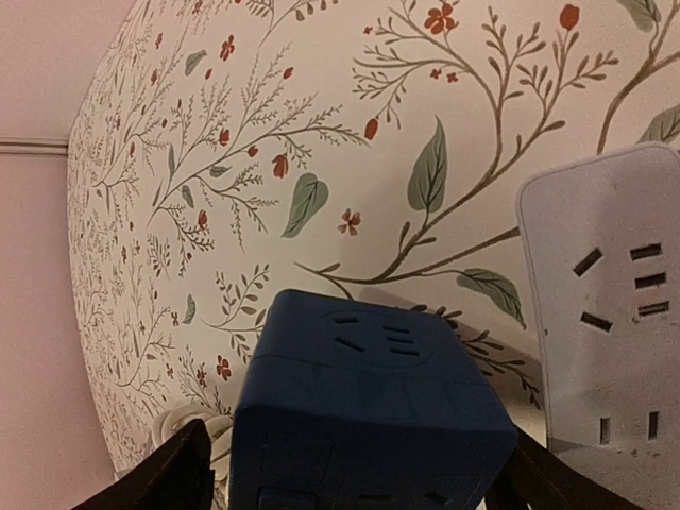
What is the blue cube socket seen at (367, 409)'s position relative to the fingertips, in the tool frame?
Right 0.1 inches, then up 1.3 inches, then back 0.7 inches.
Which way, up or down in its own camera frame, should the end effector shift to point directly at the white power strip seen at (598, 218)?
Up.
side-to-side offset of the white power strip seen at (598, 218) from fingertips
Right 2.2 inches.
